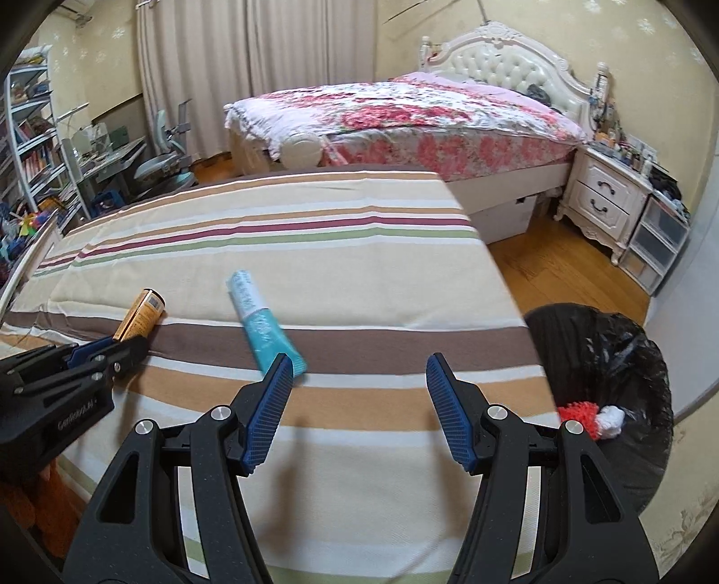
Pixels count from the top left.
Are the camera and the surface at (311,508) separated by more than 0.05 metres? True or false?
true
